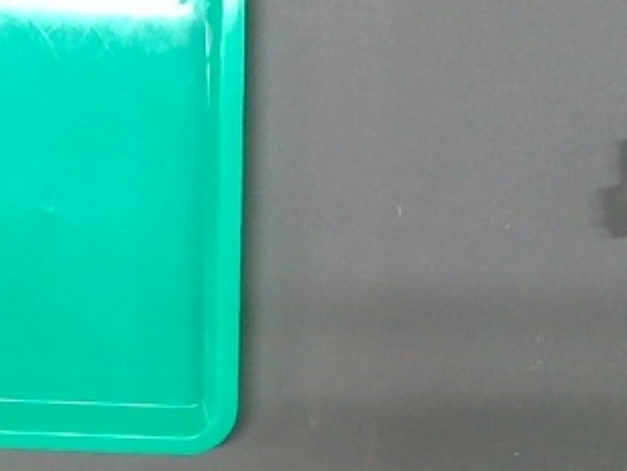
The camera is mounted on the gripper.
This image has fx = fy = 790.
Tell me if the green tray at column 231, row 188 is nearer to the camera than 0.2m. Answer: No.
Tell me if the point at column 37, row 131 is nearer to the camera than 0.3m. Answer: No.
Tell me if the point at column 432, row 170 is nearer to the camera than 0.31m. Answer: No.
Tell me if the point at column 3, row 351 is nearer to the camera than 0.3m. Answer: No.
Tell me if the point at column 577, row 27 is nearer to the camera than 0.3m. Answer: No.
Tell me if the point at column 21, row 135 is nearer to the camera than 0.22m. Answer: No.
